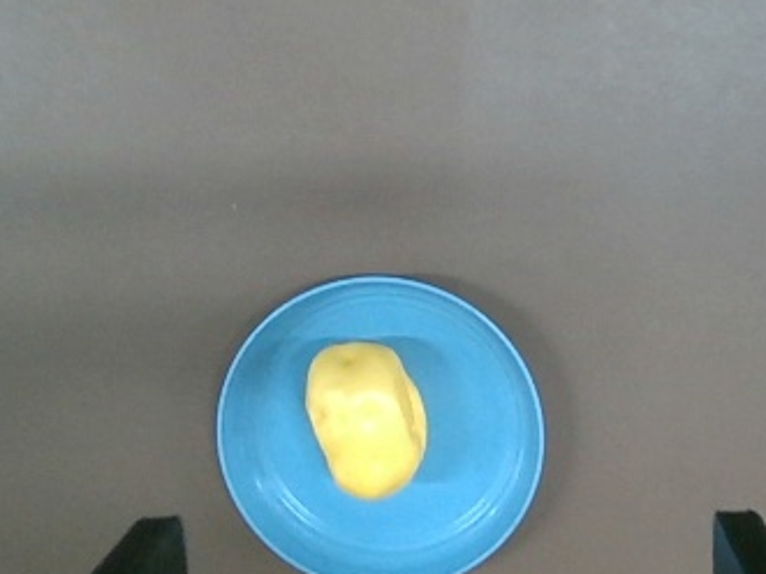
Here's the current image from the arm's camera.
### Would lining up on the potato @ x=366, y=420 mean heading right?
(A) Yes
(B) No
(B) No

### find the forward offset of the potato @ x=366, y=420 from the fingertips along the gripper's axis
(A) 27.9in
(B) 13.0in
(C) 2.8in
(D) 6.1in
(B) 13.0in

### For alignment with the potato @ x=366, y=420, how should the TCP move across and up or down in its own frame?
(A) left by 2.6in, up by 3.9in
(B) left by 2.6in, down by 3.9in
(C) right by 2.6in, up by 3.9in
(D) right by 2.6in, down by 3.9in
(B) left by 2.6in, down by 3.9in

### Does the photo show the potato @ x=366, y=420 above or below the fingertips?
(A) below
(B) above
(B) above

